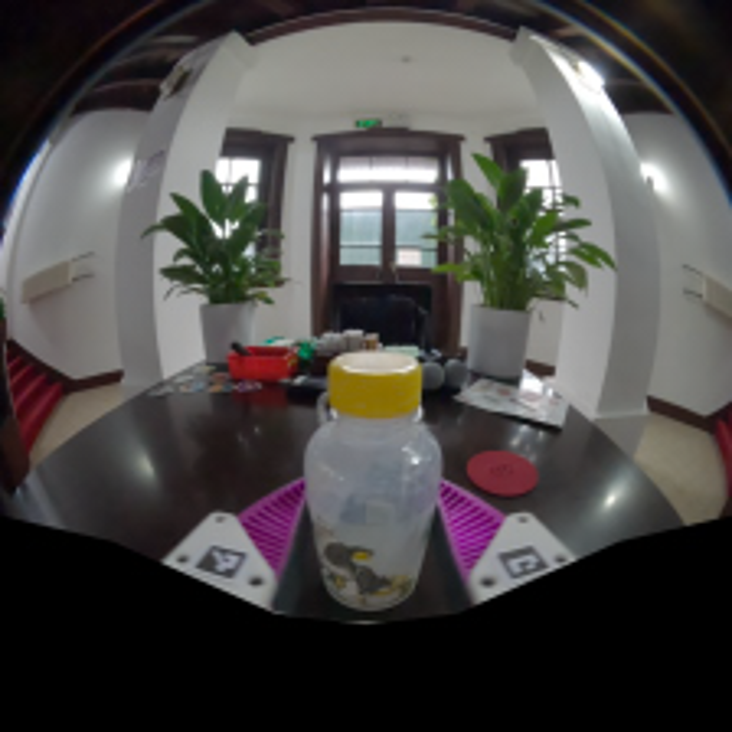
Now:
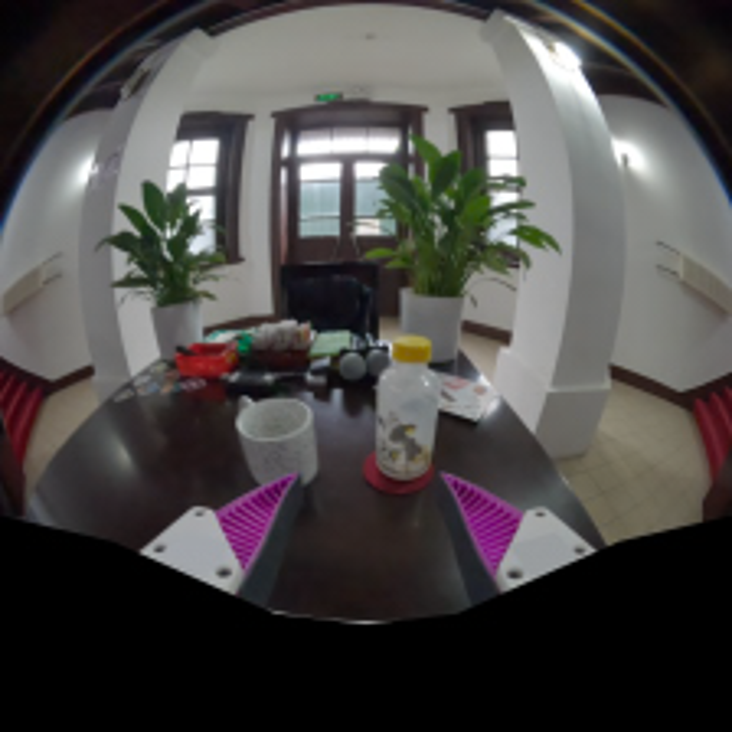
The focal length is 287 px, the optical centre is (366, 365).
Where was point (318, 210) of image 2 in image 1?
[359, 239]
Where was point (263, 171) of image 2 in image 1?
[304, 195]
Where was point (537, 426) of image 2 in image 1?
hidden
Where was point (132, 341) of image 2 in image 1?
[168, 347]
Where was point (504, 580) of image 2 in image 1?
on the gripper
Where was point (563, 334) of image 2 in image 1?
[608, 359]
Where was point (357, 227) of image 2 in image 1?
[398, 257]
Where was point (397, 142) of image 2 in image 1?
[435, 172]
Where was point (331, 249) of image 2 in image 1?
[372, 279]
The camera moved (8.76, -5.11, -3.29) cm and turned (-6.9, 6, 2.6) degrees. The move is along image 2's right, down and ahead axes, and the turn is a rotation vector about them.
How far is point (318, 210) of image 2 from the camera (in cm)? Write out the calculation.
In image 1: (359, 239)
Lens distortion: too large to triangulate
Depth ≈ 330.9 cm
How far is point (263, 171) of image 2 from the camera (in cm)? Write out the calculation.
In image 1: (304, 195)
Lens distortion: too large to triangulate
Depth ≈ 274.4 cm
